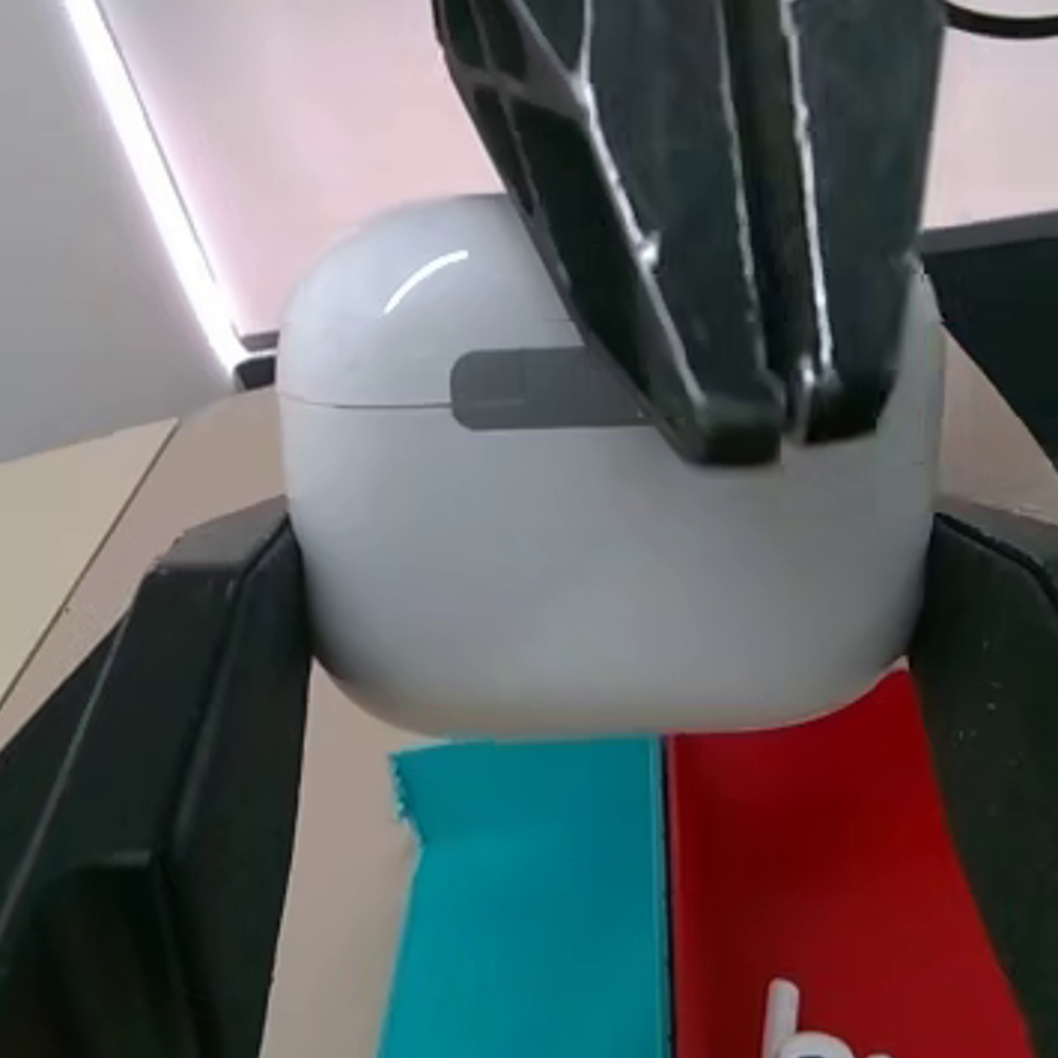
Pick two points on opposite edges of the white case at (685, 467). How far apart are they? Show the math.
True span ≈ 4.9 cm
Edges: (284, 467), (937, 467)
Span in pixels = 937 − 284 = 653 px
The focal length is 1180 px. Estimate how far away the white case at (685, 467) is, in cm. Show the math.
Depth = focal length × true span / span in pixels = 1180 × 4.9 / 653 = 8.9 cm
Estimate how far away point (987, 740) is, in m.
0.08
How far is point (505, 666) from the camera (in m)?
0.09
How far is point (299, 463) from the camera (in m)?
0.09
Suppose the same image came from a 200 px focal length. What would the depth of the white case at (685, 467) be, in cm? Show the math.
Depth = focal length × true span / span in pixels = 200 × 4.9 / 653 = 1.5 cm
